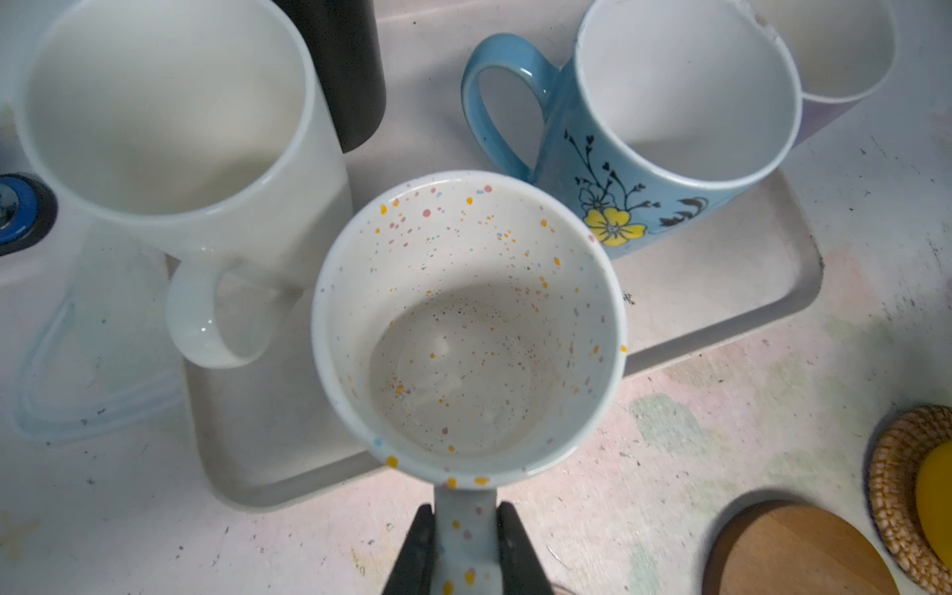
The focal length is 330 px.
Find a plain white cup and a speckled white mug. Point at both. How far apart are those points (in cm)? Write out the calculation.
Plain white cup: at (166, 91), depth ≈ 12.4 cm
Speckled white mug: at (431, 253), depth ≈ 12.2 cm
Offset in the image plane ≈ 11.3 cm
Depth offset = 12.4 - 12.2 = 0.2 cm
Total distance = √(offset in the image plane² + depth offset²) = √(11.3² + 0.2²) = 11.3 cm
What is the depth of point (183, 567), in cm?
16.6
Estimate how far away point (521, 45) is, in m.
0.120
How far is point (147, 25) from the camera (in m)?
0.108
